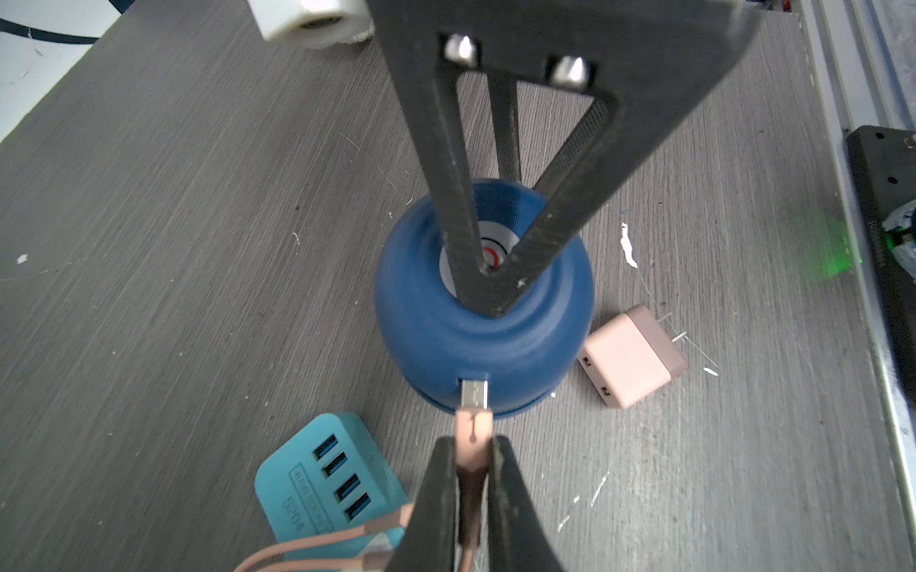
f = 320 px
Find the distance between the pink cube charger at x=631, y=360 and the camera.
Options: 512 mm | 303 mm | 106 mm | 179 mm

179 mm

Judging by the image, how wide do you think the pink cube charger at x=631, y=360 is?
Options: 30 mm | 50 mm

50 mm

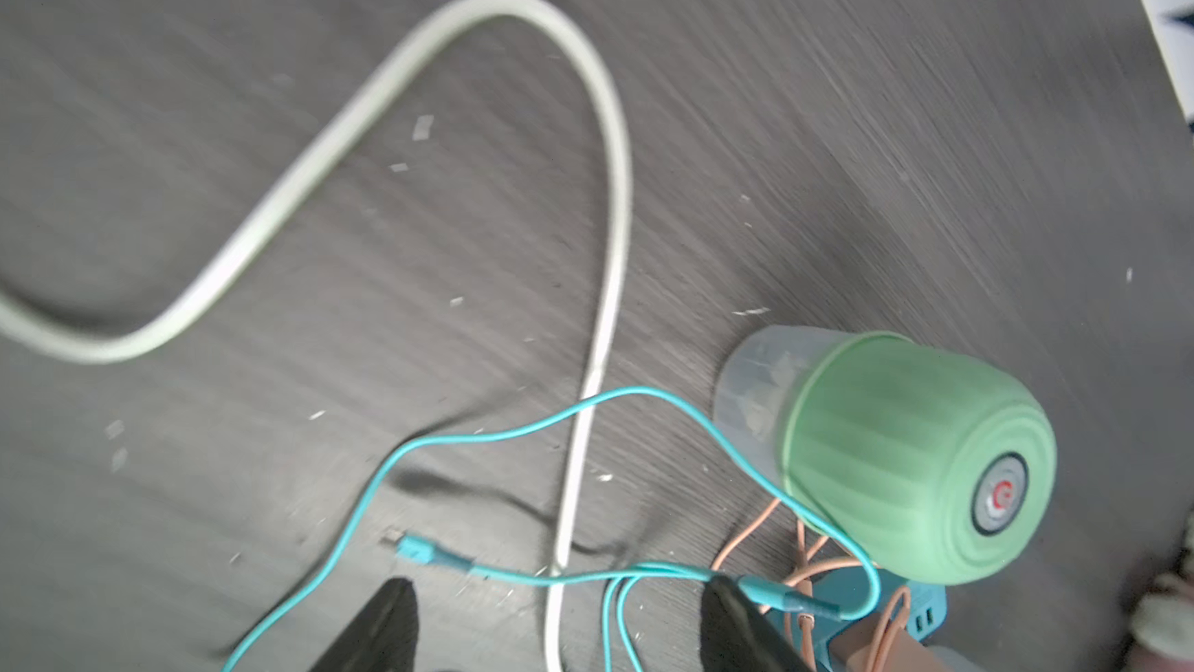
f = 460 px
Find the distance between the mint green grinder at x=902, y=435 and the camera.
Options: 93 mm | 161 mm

161 mm

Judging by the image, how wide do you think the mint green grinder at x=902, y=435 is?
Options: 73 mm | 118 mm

73 mm

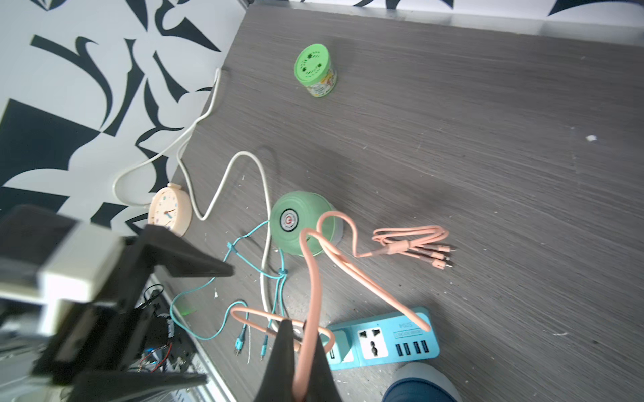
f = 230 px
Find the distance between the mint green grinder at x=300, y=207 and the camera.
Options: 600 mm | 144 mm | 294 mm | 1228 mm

294 mm

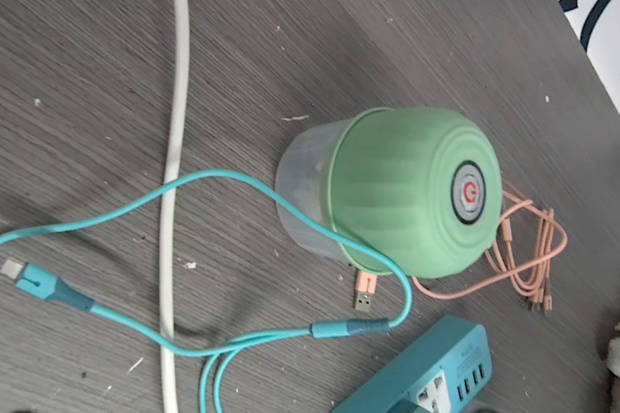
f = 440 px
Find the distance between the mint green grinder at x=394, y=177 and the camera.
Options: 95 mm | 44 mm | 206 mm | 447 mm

206 mm

